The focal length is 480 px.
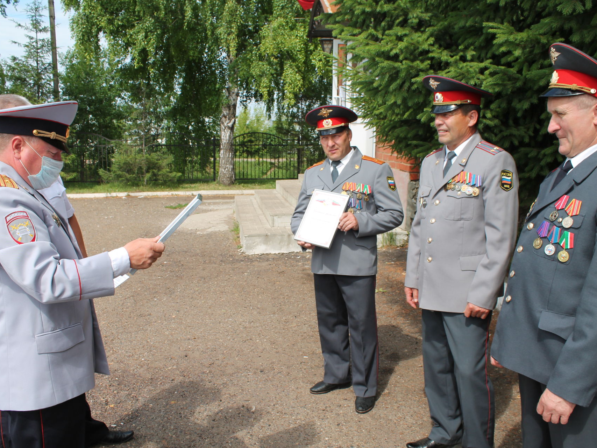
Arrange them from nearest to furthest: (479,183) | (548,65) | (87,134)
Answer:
(479,183), (548,65), (87,134)

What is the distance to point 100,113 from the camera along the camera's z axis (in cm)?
1909

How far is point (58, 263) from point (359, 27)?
12.1 feet

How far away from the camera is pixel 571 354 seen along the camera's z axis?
1.71 metres

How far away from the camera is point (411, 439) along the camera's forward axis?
3.03 metres

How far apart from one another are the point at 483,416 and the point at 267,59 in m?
13.9

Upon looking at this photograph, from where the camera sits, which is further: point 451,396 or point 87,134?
point 87,134

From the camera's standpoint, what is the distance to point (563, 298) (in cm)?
184

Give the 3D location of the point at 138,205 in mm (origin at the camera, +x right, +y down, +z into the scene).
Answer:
(-4338, -499, 13043)

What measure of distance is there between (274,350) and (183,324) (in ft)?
3.75

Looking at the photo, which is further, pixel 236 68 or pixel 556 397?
pixel 236 68

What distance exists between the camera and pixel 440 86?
2791 mm

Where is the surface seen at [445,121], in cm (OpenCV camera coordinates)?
(85, -59, 281)

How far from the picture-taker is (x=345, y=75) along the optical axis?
15.6 ft

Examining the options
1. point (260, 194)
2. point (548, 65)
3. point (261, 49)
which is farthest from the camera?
point (261, 49)

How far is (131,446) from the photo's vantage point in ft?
9.79

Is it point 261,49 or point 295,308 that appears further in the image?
point 261,49

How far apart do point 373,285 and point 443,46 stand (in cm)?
229

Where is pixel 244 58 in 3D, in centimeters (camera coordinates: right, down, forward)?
(-172, -521, 1521)

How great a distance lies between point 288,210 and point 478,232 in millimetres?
6166

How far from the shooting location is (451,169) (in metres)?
2.80

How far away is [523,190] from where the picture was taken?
421 cm

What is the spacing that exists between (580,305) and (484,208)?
39.2 inches
